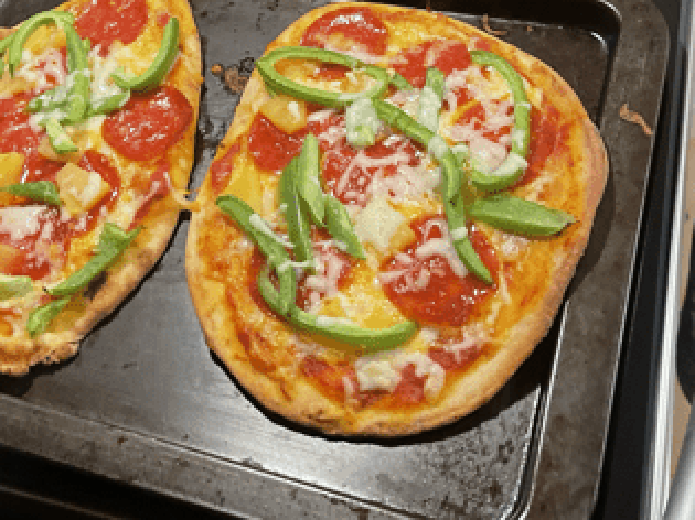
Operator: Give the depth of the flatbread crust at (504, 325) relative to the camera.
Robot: Looks like 596 millimetres.
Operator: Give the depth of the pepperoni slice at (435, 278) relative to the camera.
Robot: Looks like 608 millimetres.
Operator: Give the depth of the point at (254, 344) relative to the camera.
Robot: Looks like 614 millimetres.
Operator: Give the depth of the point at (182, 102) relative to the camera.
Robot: Looks like 696 millimetres.
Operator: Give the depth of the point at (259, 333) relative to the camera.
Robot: Looks like 617 millimetres.
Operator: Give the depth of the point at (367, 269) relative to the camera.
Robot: Looks like 619 millimetres.
